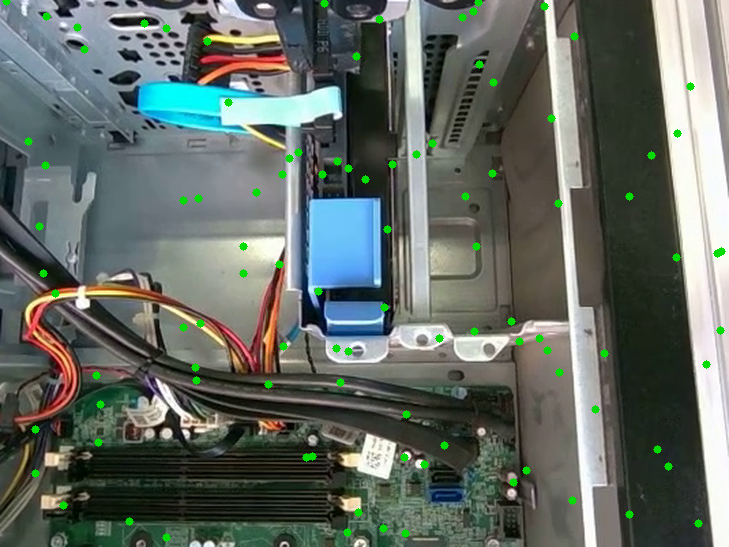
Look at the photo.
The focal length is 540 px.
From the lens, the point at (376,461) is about 271 mm away.
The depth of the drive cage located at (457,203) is 314 mm.
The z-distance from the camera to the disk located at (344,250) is 155 mm.
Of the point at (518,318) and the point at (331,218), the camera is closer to the point at (331,218).
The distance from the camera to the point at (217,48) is 173 mm.
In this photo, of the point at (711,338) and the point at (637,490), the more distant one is the point at (711,338).
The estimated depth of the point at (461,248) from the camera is 310 mm.
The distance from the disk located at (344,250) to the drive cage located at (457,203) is 173 mm.
